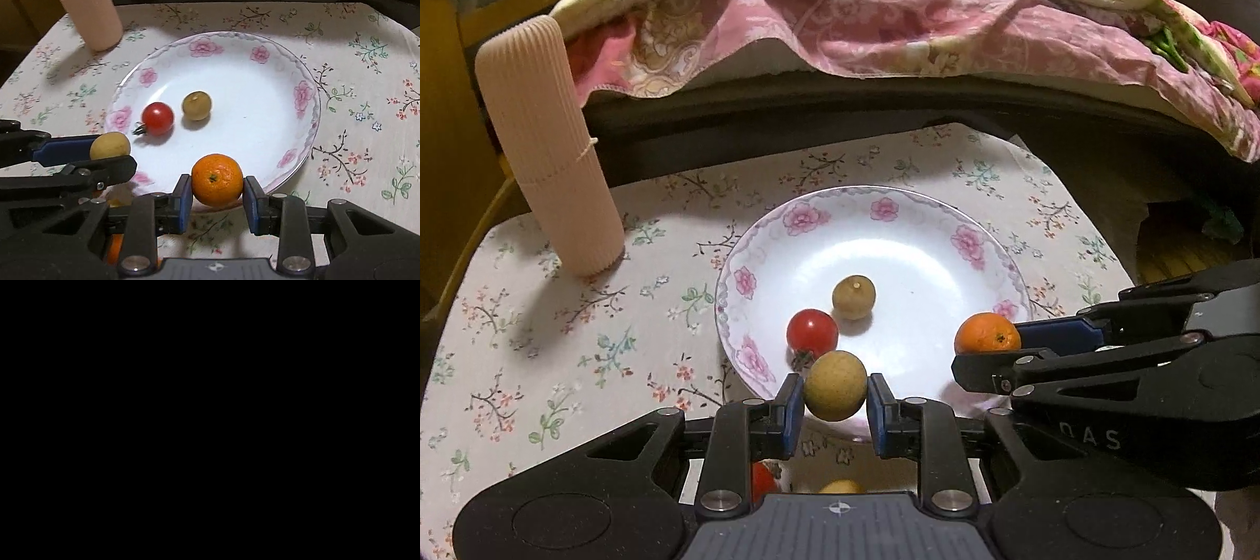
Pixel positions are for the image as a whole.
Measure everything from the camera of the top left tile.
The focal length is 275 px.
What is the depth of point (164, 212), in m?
0.097
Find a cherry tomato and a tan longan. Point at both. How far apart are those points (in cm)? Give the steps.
Cherry tomato: pixel (157, 118), depth ~ 22.1 cm
Tan longan: pixel (196, 105), depth ~ 22.4 cm
Offset in the image plane ~ 3.3 cm
Depth offset = 22.4 - 22.1 = 0.3 cm
Straight-line distance = sqrt(offset in the image plane**2 + depth offset**2) = sqrt(3.3**2 + 0.3**2) = 3.3 cm
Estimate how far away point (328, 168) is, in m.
0.199
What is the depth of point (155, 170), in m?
0.215
